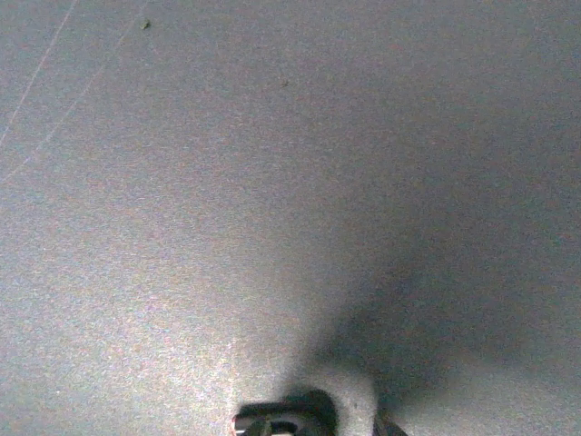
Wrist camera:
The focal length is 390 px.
Depth reading at the spot at pixel (451, 20), in cm? No need to be exact.
Answer:
~10 centimeters
Depth reading at the spot at pixel (363, 94), in cm? No need to be exact.
Answer:
~11 centimeters
Depth reading at the spot at pixel (446, 212), in cm? No need to be exact.
Answer:
~10 centimeters
Depth reading at the spot at pixel (457, 369), in cm? No need to be exact.
Answer:
~11 centimeters
Depth reading at the spot at pixel (531, 189), in cm? No need to be exact.
Answer:
~10 centimeters
